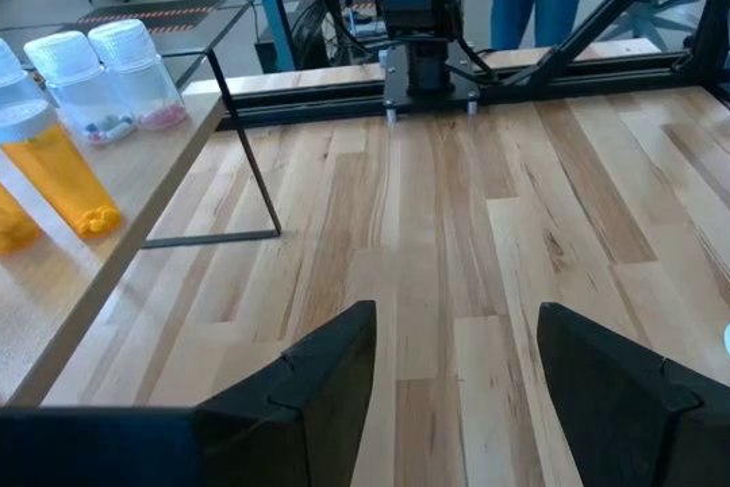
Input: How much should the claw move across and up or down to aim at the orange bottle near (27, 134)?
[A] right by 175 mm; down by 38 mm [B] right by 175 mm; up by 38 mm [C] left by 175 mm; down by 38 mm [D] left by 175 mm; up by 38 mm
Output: D
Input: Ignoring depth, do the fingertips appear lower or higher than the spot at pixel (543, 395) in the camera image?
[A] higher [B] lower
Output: A
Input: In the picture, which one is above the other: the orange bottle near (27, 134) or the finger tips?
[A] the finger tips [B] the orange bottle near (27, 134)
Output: B
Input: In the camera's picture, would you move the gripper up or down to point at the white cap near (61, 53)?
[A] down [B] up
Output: B
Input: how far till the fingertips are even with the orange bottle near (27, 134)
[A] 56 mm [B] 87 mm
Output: B
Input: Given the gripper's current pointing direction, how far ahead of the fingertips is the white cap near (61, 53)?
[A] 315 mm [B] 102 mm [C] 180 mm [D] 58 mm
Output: C
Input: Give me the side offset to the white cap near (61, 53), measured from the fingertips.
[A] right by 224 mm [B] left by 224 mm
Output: B
